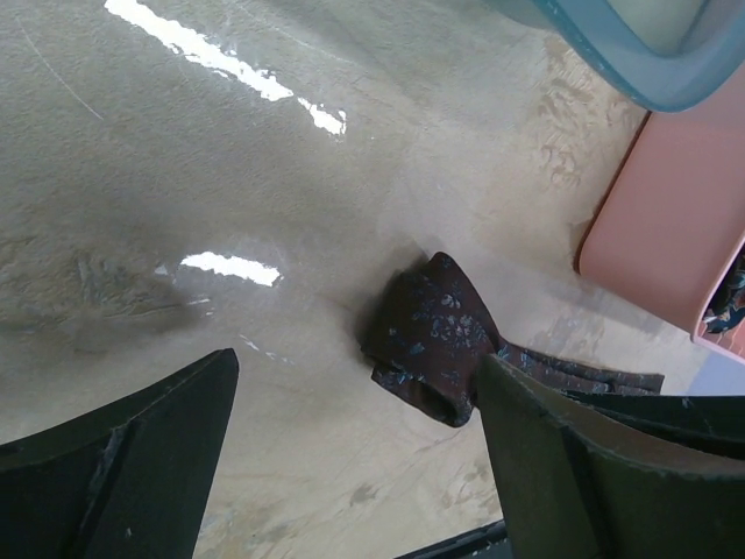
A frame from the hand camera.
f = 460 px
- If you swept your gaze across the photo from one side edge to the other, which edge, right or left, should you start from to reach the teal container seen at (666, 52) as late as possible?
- Left.
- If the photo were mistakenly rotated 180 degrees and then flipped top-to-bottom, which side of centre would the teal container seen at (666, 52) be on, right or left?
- Left.
